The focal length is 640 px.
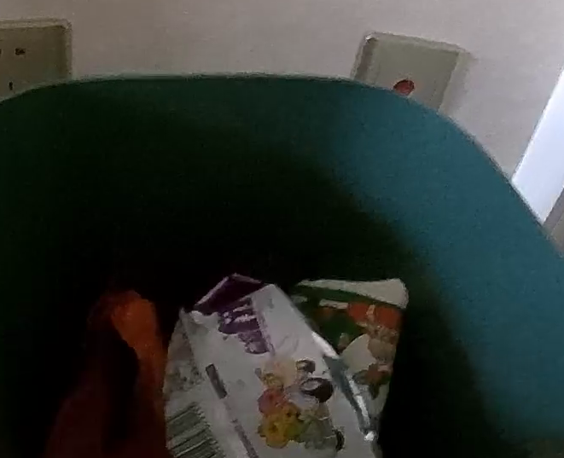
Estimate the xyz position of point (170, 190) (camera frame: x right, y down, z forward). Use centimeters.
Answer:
(-5.4, -1.9, 30.7)

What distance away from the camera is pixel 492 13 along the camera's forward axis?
0.435 m

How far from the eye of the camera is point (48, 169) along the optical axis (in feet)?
0.844

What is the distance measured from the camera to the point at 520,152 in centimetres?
52.8

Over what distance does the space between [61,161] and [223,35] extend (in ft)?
0.590

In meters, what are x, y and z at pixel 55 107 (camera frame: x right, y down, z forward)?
(-0.091, -0.052, 0.247)

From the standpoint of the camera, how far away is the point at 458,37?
1.456 feet

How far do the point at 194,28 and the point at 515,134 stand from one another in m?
0.282

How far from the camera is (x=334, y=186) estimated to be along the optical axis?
0.319 meters

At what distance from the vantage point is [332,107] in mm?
292

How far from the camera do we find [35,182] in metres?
0.252

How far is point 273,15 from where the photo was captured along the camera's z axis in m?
0.402

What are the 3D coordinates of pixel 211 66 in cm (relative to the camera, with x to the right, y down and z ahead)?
(-4.4, -10.8, 41.5)

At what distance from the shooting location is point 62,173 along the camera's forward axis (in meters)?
0.267
